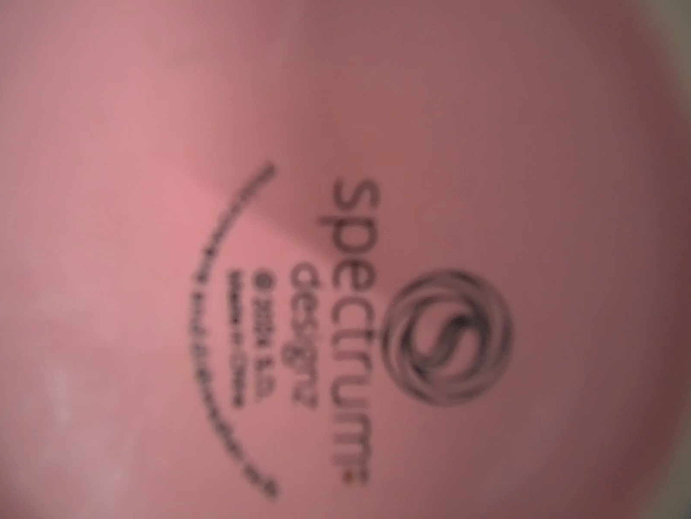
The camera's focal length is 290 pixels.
what depth is point (277,470) at
Answer:
85 millimeters
What's the distance from my viewpoint to point (289,443)?
Answer:
89 millimeters
Check: point (338,449) nearer than 200 millimeters to camera?
Answer:
yes
How far does the camera sit from point (292,453)?
Answer:
88 millimeters
Find the depth of point (285,481).
Answer:
85 millimeters
distance camera point (312,487)
Answer:
85 millimeters
Camera distance of point (294,461)?
Answer:
86 millimeters
